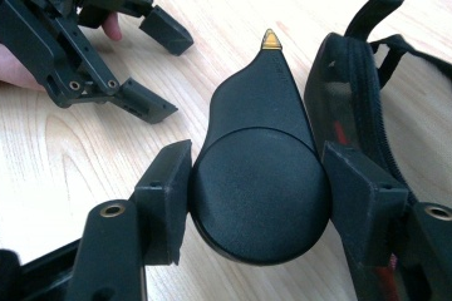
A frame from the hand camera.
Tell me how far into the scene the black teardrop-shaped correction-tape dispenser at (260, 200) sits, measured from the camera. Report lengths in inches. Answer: Approx. 3.0 inches.
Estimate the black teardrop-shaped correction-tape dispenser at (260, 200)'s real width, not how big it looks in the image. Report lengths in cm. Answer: Approx. 3.8 centimetres.
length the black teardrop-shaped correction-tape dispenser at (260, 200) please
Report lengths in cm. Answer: Approx. 6.0 centimetres.
